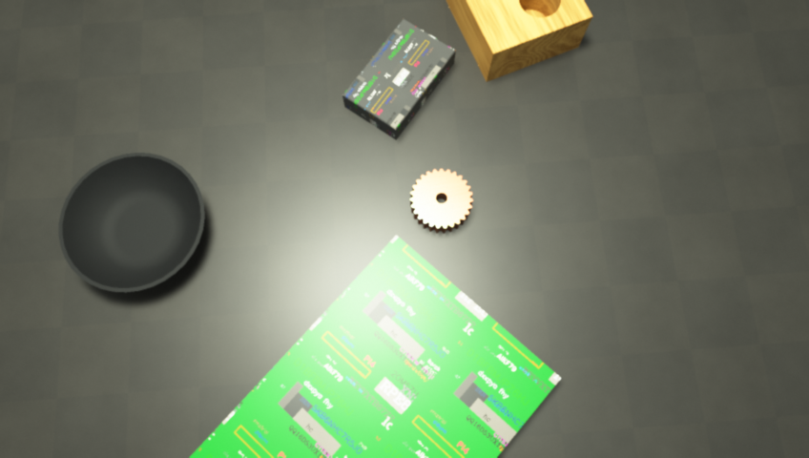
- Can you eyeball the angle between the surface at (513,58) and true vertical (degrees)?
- 0°
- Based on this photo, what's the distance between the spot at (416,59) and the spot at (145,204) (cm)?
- 25.6 cm
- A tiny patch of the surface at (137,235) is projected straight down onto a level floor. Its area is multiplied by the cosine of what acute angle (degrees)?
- 0°
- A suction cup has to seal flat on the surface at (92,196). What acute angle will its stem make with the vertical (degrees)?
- 54°
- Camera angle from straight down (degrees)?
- 16°
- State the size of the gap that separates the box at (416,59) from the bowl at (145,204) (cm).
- 13.8 cm
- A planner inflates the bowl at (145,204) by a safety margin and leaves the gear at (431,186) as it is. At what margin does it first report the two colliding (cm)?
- 16.1 cm
